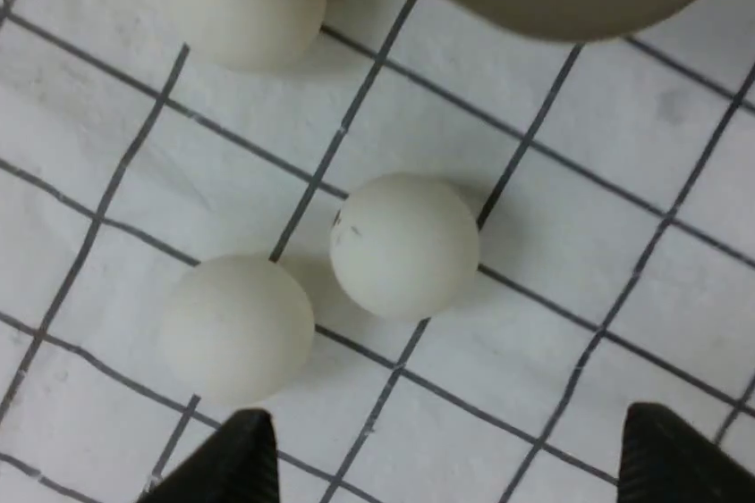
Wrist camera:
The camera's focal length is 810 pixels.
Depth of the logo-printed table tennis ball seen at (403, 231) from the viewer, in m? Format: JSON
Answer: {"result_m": 0.200}
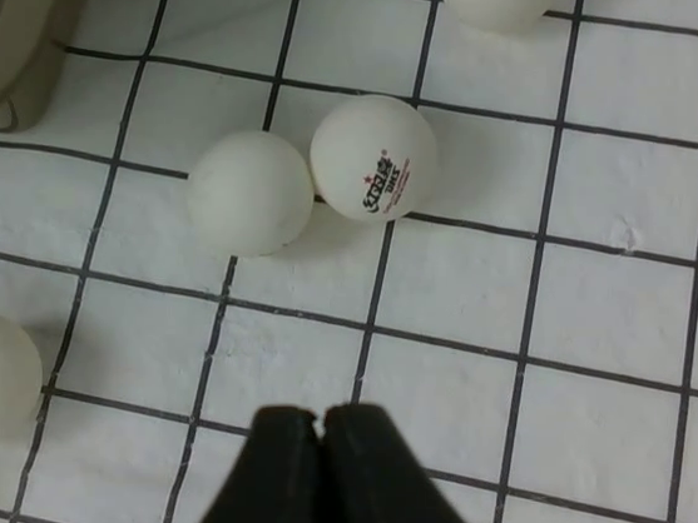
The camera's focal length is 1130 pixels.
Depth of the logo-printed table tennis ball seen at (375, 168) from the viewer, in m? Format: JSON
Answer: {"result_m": 0.335}
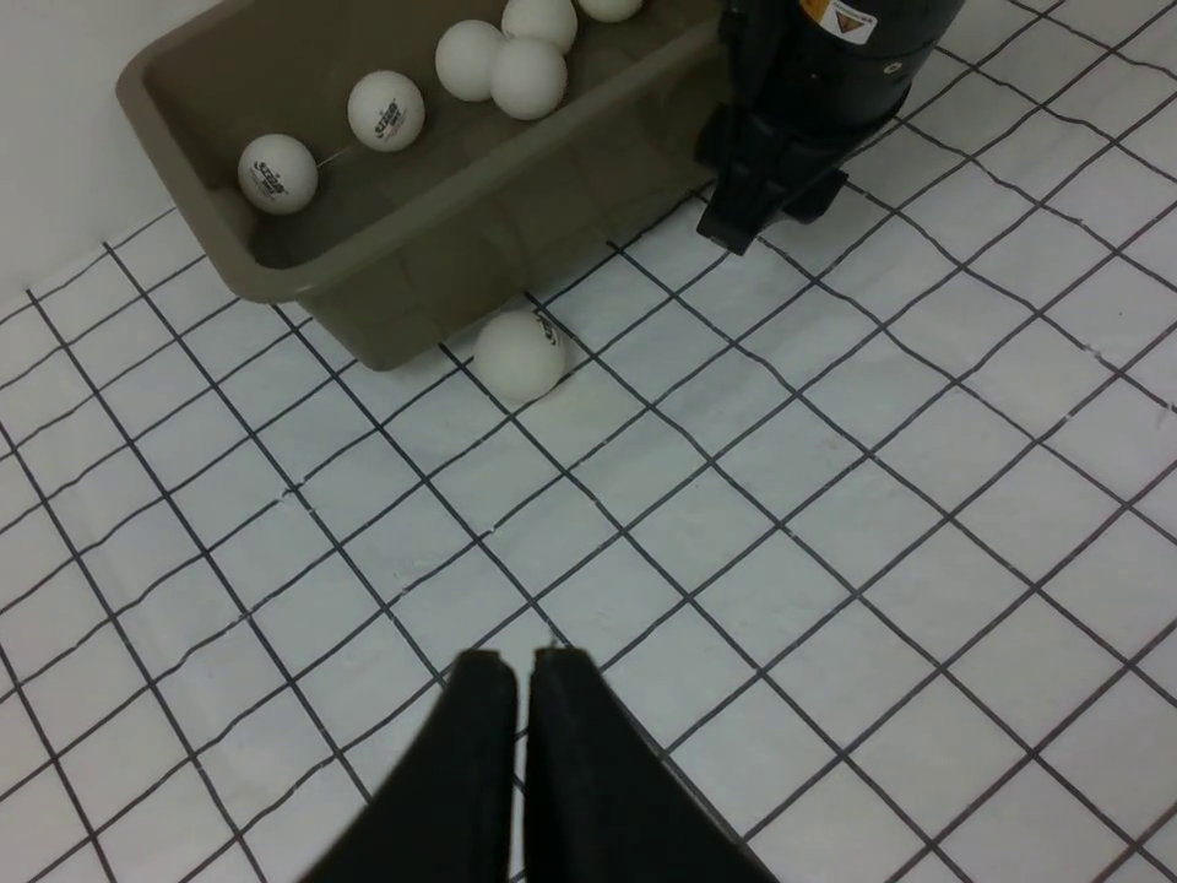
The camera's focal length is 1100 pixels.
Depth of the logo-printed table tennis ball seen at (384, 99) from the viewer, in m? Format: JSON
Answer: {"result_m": 0.545}
